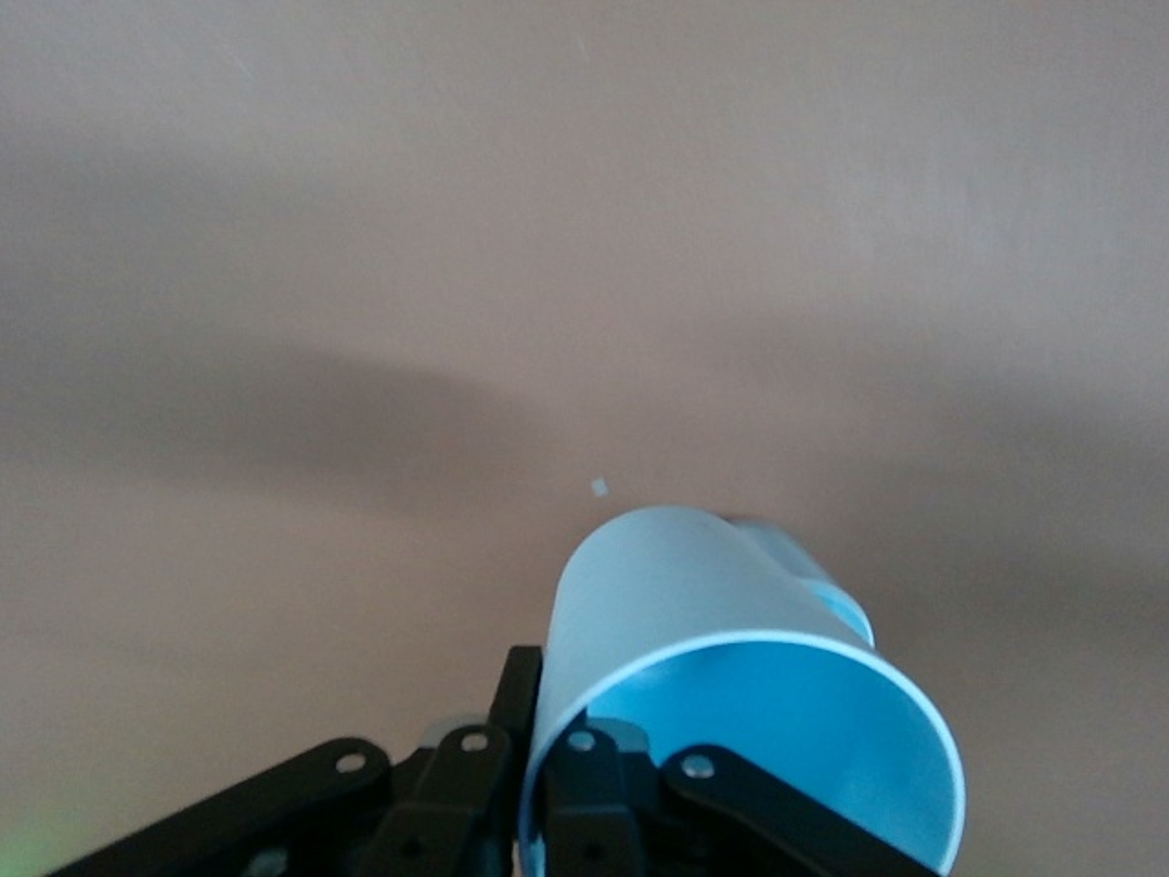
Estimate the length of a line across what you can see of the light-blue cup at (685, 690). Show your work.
Physical size ≈ 6.6 cm
Edge pixels: (539, 691), (919, 690)
Size in the image = √((919 - 539)² + (691 - 690)²) = 380 px
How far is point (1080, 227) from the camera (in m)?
0.329
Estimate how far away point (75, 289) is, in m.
0.328
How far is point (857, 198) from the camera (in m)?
0.322
